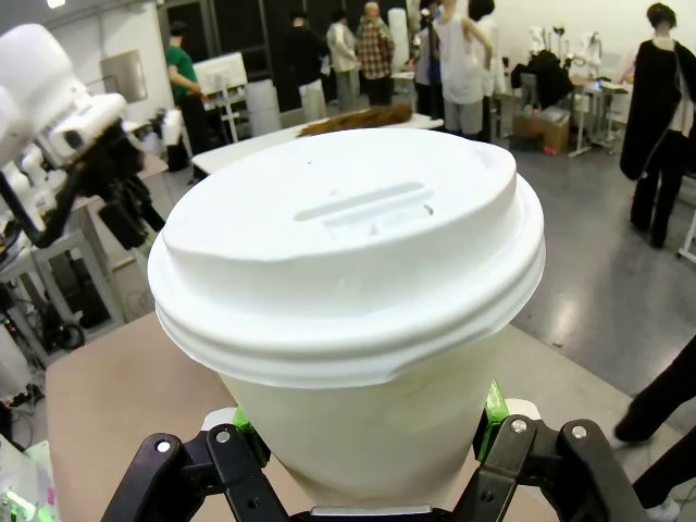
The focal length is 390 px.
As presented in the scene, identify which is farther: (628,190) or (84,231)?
(628,190)

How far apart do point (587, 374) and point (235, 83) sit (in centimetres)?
478.2

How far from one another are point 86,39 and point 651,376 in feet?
22.691

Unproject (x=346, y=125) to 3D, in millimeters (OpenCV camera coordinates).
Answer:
(-11, -729, 1912)

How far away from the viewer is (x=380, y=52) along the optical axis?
4.085 m

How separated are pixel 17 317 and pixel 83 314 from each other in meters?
0.614

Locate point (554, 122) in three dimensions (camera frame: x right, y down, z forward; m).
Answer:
(2.243, -1.612, 3.715)

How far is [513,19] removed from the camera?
4.053 m

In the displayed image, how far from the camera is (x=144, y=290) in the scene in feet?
8.626

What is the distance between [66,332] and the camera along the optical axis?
1.958 m

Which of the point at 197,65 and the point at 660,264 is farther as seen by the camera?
the point at 197,65

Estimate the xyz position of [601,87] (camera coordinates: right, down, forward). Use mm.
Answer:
(2879, -2074, 3503)

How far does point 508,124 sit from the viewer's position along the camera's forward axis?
14.242 ft

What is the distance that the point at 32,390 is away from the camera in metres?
1.843

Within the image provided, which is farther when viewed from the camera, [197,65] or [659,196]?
[197,65]

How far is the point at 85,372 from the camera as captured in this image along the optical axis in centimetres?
68.2

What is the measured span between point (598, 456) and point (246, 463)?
0.276 feet

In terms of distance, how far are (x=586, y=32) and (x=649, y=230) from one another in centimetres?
275.6

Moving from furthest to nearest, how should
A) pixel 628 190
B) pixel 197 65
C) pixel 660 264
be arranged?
pixel 197 65
pixel 628 190
pixel 660 264

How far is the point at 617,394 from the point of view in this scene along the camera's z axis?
4.496ft

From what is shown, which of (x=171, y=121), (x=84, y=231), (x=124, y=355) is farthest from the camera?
(x=84, y=231)

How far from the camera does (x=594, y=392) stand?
1.412m

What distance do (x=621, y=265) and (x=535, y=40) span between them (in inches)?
129.45
